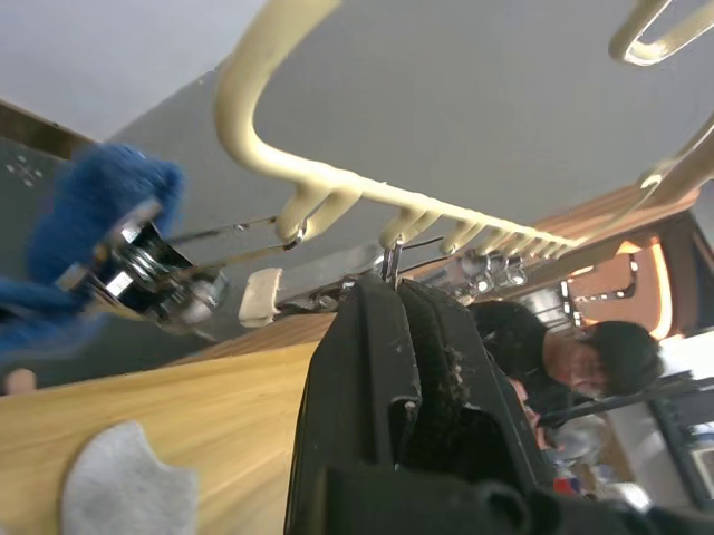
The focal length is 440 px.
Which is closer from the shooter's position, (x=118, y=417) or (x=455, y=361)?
(x=455, y=361)

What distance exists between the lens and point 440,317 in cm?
7.6

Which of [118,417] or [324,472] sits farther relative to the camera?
[118,417]

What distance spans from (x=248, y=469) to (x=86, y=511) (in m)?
0.135

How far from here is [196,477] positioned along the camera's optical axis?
32.2cm

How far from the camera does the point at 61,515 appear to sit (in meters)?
0.241

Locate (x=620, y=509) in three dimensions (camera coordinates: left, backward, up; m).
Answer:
(-0.031, -0.050, -0.028)

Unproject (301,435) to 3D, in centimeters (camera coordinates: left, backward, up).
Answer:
(0.8, -6.6, -2.5)

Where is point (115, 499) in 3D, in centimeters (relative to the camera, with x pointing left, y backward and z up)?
(14.9, -26.7, -14.2)

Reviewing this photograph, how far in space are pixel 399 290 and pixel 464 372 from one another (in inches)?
1.13

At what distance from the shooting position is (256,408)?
16.28 inches

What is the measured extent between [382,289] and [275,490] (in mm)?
359

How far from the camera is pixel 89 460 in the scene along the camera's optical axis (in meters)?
0.265

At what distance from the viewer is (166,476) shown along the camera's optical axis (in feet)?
0.993

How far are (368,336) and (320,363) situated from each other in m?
0.010

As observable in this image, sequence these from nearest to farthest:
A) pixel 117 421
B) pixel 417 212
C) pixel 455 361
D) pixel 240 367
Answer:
1. pixel 455 361
2. pixel 417 212
3. pixel 117 421
4. pixel 240 367

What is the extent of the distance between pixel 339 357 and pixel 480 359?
0.88 inches

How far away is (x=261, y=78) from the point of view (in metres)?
0.075

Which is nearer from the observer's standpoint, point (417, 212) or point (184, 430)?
point (417, 212)

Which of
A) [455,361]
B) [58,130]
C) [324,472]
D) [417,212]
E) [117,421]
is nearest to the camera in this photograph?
[324,472]

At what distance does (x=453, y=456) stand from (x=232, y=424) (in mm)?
356

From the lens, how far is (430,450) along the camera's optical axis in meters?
0.065

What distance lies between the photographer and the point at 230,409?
15.20 inches
